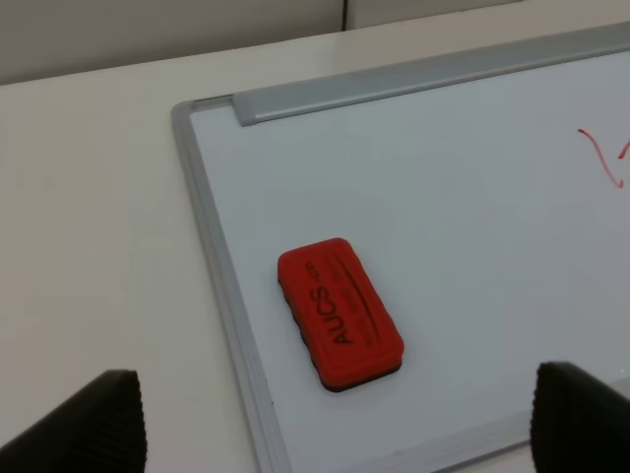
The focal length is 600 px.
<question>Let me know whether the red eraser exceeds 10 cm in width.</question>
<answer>No</answer>
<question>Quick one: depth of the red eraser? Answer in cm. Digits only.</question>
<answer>38.1</answer>
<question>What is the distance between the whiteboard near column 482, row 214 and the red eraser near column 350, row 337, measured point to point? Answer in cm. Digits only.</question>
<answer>17.7</answer>
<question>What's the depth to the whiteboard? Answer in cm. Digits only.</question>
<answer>48.8</answer>
